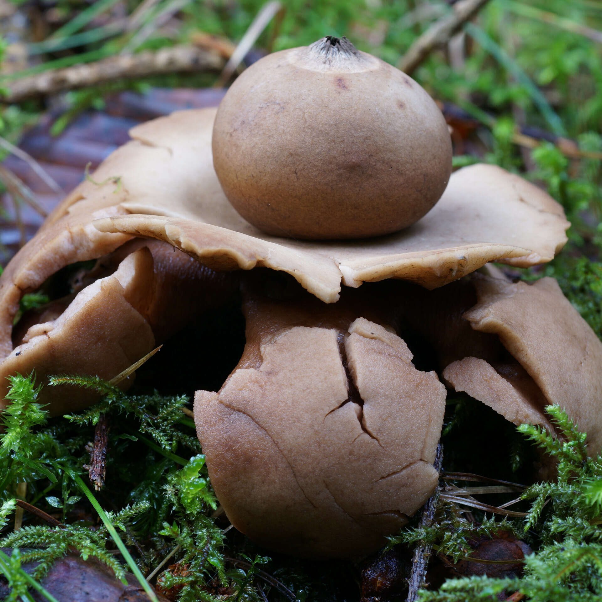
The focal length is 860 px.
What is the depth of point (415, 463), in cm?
10.0
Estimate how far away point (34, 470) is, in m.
0.11
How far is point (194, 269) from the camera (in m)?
0.12
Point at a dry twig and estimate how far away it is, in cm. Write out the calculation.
Position in the image: (98, 452)
Endpoints: (95, 489), (103, 414)
Span in the image = √((103 - 95)² + (489 - 414)²) = 75 px
Actual span ≈ 1.0 cm
Depth = focal length · actual span / span in the image = 860 · 1.0 / 75 = 11.5 cm
